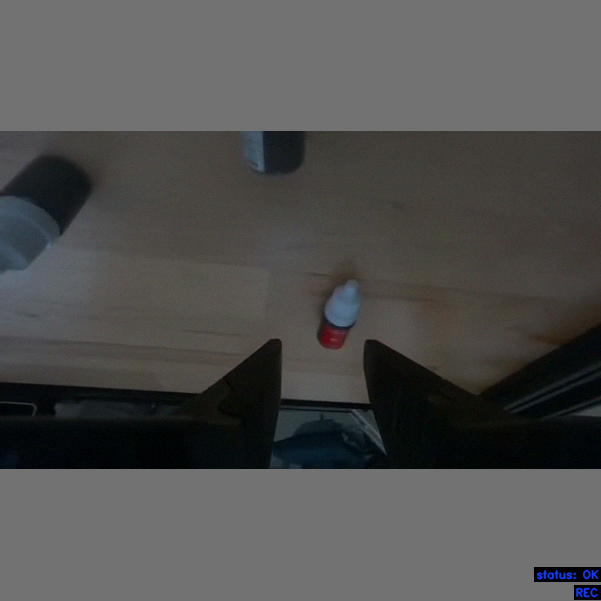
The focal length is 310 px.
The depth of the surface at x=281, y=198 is 12.2 centimetres.
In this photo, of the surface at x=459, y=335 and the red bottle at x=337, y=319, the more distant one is the surface at x=459, y=335.
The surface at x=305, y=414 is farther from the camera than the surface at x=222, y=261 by 17.4 centimetres.
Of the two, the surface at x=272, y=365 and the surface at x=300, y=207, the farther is the surface at x=300, y=207.
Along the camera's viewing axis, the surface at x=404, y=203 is 12.5 centimetres out.
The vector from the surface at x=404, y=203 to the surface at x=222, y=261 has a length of 8.8 centimetres.
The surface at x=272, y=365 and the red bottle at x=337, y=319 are 8.1 centimetres apart.
